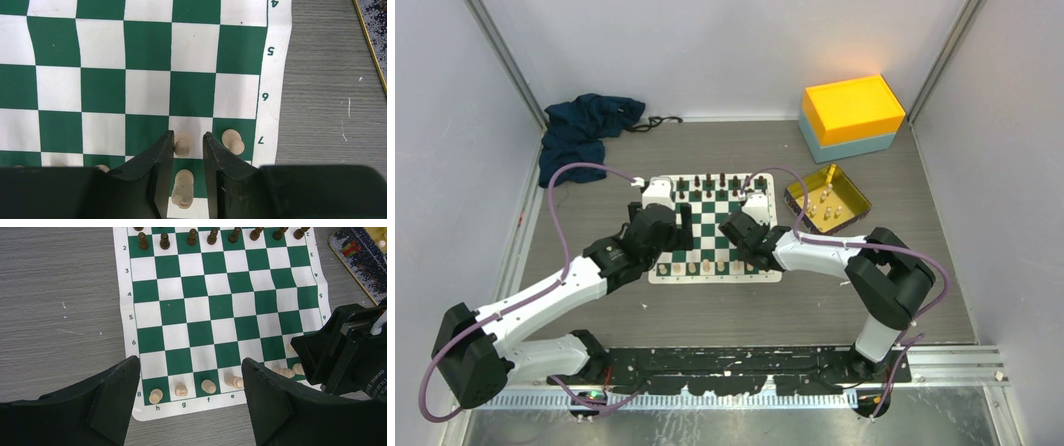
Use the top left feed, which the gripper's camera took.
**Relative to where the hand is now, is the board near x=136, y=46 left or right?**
Left.

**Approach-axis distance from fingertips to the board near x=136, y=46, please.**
About 5.9 centimeters.

